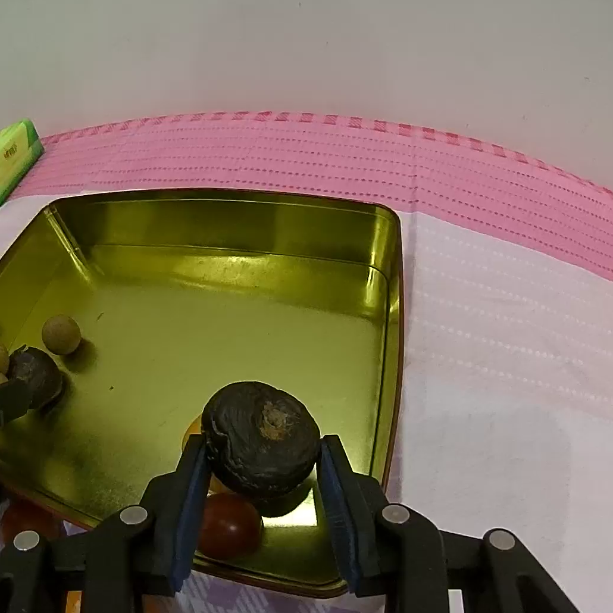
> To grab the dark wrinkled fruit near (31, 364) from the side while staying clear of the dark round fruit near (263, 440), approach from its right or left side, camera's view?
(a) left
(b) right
a
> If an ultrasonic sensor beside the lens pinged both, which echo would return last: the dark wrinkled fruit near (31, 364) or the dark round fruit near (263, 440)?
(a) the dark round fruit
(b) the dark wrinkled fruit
b
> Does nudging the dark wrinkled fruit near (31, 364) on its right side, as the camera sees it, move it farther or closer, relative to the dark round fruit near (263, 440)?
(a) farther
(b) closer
a
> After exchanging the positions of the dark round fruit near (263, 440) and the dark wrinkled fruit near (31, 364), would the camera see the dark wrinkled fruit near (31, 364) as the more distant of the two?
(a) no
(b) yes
a
